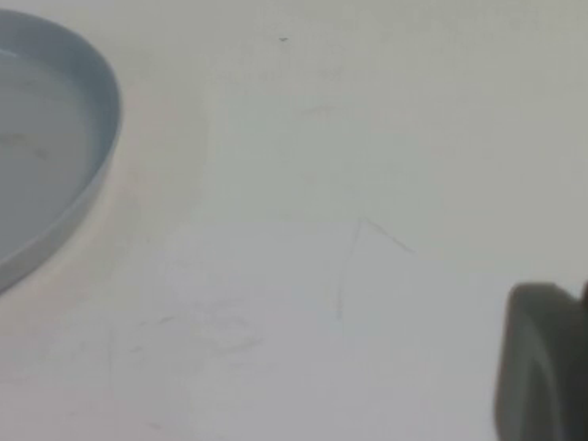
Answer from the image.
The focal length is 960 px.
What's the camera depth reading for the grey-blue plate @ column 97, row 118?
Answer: 38.0cm from the camera.
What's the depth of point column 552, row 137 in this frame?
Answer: It's roughly 38.1cm from the lens.
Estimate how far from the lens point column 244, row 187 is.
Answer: That's 35.9cm.
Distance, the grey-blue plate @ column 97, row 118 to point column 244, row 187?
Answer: I'd say 7.0cm.
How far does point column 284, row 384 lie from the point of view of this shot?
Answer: Roughly 29.5cm.
